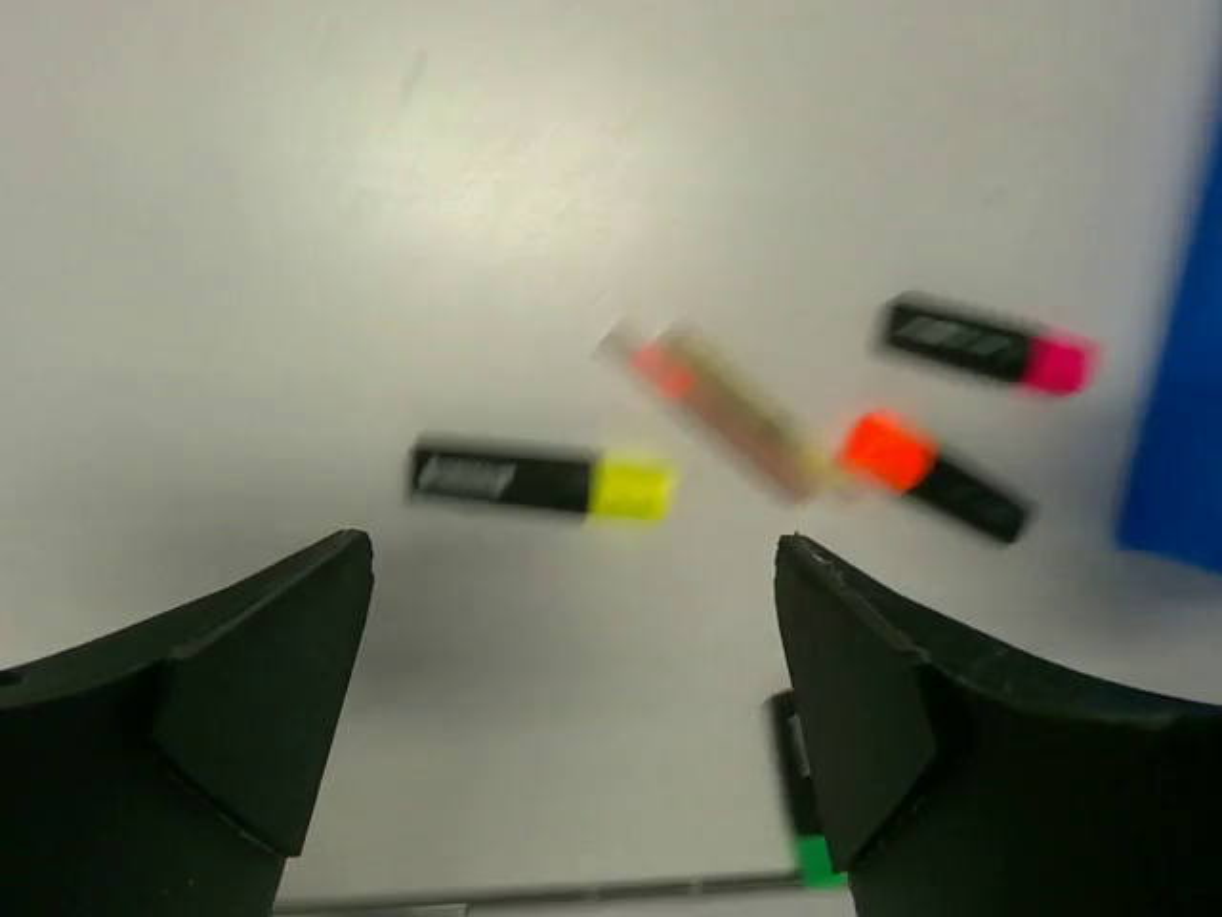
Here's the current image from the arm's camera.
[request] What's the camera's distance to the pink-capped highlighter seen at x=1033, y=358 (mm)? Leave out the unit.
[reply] 338
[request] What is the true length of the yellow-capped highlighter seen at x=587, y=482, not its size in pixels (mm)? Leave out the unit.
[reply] 106
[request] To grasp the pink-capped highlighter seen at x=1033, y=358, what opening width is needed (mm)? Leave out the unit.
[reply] 24
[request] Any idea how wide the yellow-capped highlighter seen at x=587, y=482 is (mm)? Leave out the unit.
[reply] 26
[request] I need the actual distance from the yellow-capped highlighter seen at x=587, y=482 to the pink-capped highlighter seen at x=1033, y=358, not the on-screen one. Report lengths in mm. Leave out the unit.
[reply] 213
